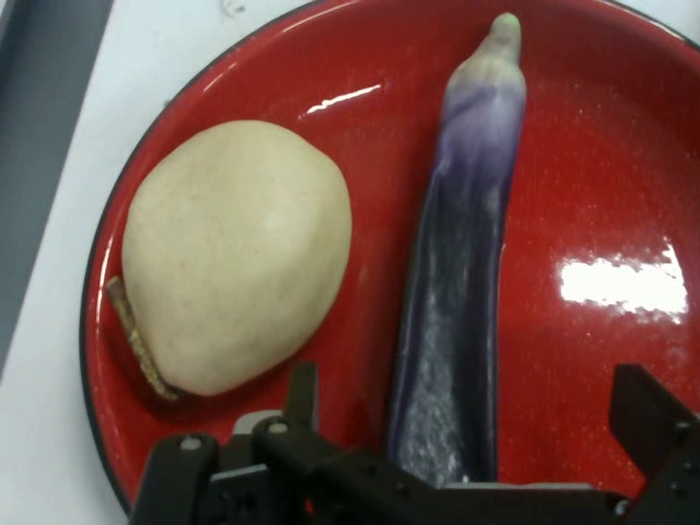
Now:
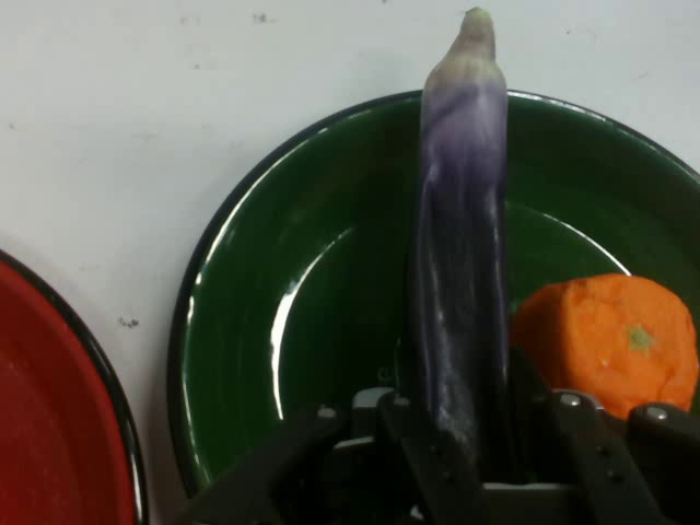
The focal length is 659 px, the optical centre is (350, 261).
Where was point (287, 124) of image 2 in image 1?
out of view
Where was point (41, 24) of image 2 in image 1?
out of view
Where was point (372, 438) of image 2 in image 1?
on the gripper
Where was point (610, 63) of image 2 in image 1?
out of view
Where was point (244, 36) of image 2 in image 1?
out of view
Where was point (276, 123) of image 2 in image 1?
out of view
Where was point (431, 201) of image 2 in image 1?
moved
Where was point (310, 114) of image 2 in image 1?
out of view
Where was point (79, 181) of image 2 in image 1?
out of view
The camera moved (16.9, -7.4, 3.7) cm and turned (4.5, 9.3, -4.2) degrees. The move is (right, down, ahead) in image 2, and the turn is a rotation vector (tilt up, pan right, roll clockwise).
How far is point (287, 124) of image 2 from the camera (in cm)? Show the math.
Match in image 1: out of view, so can't triangulate
Depth by eye ≈ 29.3 cm
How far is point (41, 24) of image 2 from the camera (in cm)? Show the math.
Match in image 1: out of view, so can't triangulate
Depth by eye ≈ 30.8 cm
